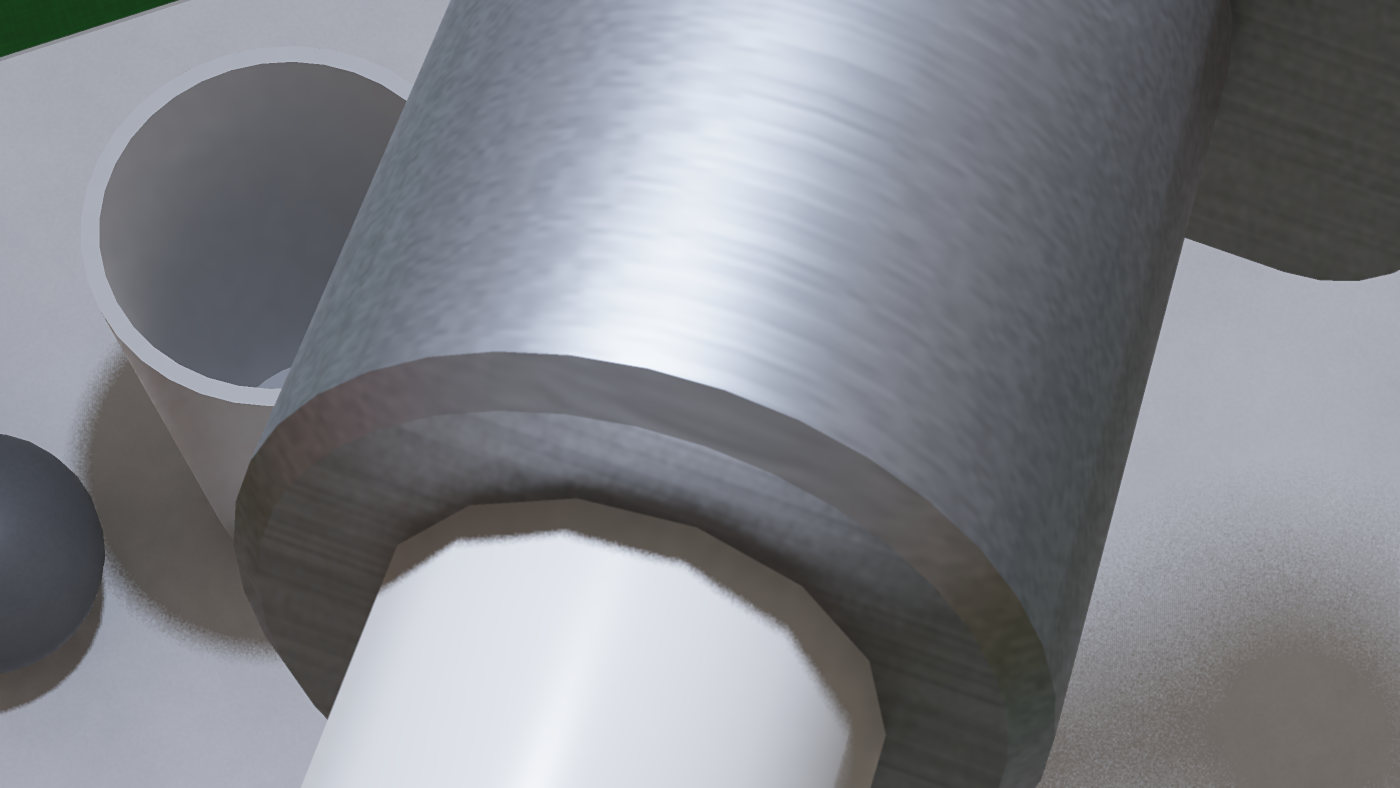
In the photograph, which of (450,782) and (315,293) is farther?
(315,293)

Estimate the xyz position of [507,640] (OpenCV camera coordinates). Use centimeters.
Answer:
(-1.4, 1.7, 29.4)

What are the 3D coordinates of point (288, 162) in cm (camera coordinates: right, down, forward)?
(-7.1, -4.0, 71.2)

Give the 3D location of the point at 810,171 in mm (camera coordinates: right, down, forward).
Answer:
(8, -16, 306)

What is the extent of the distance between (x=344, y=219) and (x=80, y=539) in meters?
0.072

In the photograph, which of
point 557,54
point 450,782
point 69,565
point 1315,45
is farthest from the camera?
point 69,565

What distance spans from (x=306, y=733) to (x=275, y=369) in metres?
0.070

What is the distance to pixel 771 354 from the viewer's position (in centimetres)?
29.6

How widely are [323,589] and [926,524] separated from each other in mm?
51

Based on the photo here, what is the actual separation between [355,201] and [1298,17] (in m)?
0.380

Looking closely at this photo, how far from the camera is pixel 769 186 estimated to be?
1.000 ft

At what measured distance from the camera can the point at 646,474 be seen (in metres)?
0.297

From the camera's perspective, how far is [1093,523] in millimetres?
318

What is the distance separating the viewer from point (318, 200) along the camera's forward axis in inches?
28.43

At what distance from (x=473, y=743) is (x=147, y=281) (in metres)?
0.426

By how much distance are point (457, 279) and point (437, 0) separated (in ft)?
1.664

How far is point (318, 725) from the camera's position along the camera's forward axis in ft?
2.439

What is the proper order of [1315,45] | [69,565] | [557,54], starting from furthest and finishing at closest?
[69,565] → [1315,45] → [557,54]

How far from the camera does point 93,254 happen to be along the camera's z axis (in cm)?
67.1

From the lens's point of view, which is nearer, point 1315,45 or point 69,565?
point 1315,45

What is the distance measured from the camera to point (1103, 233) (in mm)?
323

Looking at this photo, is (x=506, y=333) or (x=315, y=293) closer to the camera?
(x=506, y=333)

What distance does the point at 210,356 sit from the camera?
0.744m
